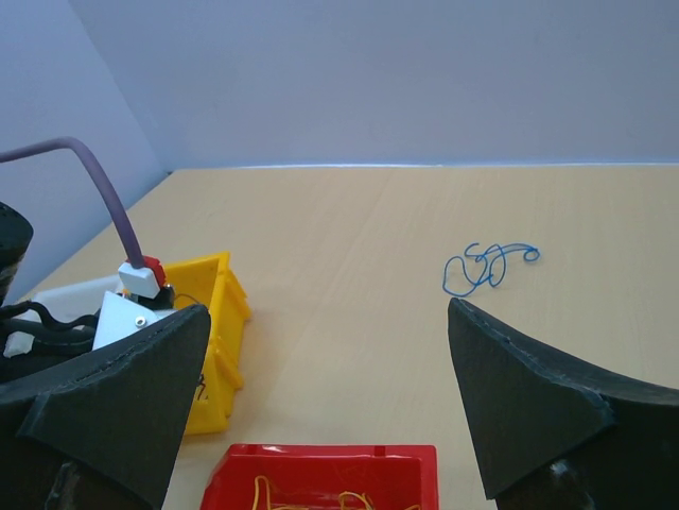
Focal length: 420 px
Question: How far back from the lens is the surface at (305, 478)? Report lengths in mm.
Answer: 289

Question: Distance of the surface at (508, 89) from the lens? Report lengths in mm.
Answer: 558

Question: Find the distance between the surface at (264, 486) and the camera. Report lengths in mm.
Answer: 301

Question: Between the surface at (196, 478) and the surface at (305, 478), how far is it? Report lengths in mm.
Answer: 129

